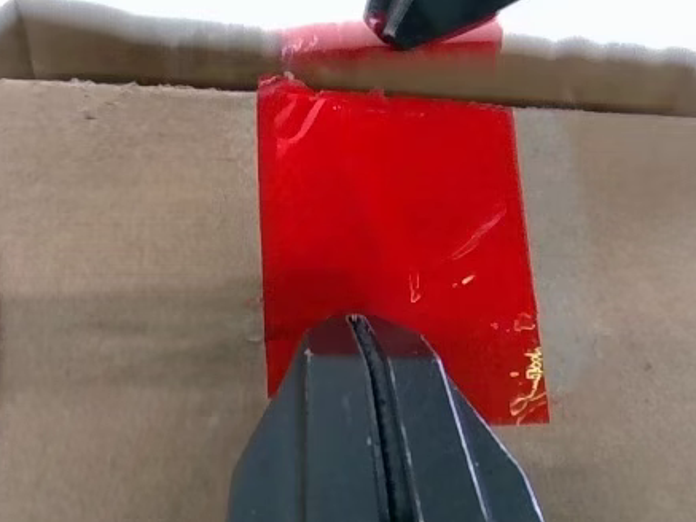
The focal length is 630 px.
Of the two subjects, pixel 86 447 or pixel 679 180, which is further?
pixel 679 180

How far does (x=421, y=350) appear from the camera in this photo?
0.080m

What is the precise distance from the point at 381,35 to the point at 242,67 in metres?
0.028

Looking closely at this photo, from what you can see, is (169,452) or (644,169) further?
(644,169)

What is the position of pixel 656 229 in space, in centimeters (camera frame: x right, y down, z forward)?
(6.2, -0.6, 12.9)

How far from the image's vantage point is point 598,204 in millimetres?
128

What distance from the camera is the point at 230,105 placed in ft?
0.376

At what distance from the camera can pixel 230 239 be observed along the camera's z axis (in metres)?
0.107

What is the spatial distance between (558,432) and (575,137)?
6.0cm

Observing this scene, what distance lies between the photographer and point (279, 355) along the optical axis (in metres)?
0.103

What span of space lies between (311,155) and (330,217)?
0.040 ft

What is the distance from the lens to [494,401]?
0.110 metres

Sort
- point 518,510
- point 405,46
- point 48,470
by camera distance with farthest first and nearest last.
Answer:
point 405,46
point 48,470
point 518,510

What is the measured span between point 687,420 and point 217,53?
4.42 inches

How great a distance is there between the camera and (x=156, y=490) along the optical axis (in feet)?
0.299

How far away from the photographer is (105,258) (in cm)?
10.2

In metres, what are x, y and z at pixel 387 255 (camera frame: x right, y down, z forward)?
(0.007, -0.001, 0.113)
